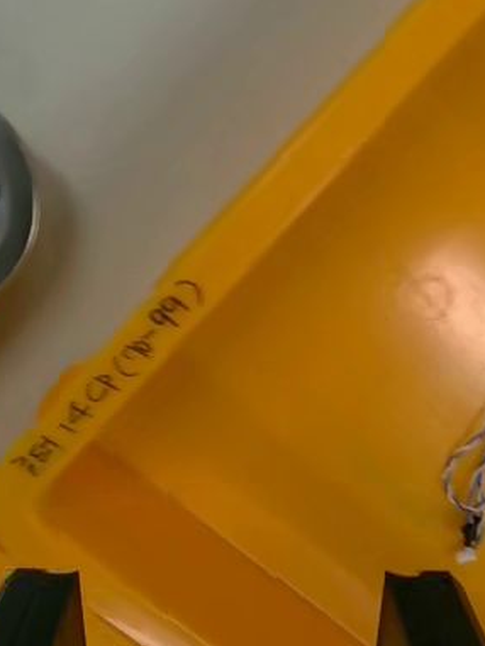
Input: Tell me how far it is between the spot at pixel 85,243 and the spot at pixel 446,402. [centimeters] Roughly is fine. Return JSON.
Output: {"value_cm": 17}
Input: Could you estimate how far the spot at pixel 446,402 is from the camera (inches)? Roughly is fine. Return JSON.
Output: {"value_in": 11}
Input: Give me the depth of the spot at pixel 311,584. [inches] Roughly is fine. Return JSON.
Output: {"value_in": 12}
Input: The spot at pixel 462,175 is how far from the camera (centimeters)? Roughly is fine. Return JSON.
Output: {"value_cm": 27}
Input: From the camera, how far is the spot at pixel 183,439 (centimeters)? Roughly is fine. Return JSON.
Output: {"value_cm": 28}
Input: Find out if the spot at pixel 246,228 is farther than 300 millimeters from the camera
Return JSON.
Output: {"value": false}
